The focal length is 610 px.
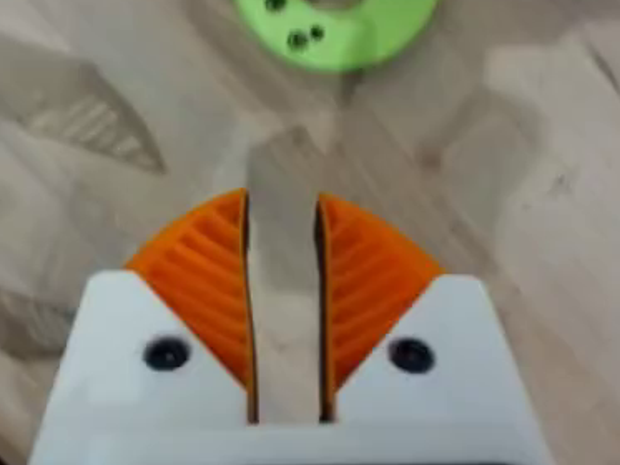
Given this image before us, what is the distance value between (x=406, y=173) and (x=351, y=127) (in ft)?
0.12

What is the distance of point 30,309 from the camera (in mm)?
337

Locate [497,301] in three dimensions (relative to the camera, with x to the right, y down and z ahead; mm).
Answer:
(95, 35, 319)

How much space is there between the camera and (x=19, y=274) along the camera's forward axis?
32.9cm

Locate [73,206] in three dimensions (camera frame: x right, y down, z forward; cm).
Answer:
(-12.4, -1.4, 31.2)

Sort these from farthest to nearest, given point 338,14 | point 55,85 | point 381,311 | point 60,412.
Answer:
1. point 55,85
2. point 338,14
3. point 381,311
4. point 60,412

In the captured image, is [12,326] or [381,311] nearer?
[381,311]

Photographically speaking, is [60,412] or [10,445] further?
[10,445]

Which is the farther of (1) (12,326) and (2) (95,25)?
(1) (12,326)

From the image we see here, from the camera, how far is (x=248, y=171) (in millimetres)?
300

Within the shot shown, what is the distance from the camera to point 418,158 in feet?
0.96

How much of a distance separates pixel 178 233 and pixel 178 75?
0.14 m

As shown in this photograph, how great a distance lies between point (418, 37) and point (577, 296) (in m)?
0.15

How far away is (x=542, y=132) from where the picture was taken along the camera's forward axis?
0.29 metres

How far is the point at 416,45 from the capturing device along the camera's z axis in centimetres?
27.4

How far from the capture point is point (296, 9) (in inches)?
9.96

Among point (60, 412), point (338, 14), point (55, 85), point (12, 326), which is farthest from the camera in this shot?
point (12, 326)

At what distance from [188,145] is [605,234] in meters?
0.21

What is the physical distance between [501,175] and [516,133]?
0.068 feet

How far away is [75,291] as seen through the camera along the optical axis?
0.33 m

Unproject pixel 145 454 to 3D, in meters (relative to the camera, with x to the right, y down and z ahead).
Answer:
(-0.032, 0.042, 0.117)

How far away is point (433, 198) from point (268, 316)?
107 millimetres

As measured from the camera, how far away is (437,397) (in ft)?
0.43
